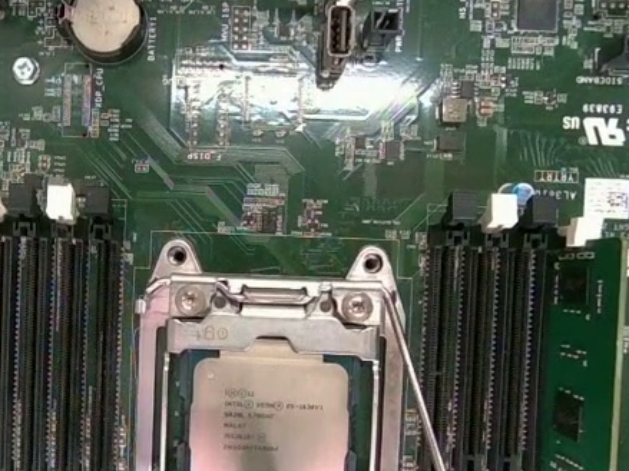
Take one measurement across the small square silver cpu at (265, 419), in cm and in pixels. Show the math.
Physical size ≈ 4.4 cm
Opposite edges: (190, 416), (349, 424)
Size in the image = √((349 − 190)² + (424 − 416)²) = 159 px
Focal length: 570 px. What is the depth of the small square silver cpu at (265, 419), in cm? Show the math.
Depth = focal length × physical size ÷ size in the image = 570 × 4.4 ÷ 159 = 15.8 cm
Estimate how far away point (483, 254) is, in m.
0.157
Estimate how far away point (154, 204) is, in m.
0.164
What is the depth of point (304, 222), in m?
0.163
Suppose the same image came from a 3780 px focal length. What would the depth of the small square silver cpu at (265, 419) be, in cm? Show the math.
Depth = focal length × physical size ÷ size in the image = 3780 × 4.4 ÷ 159 = 104.6 cm
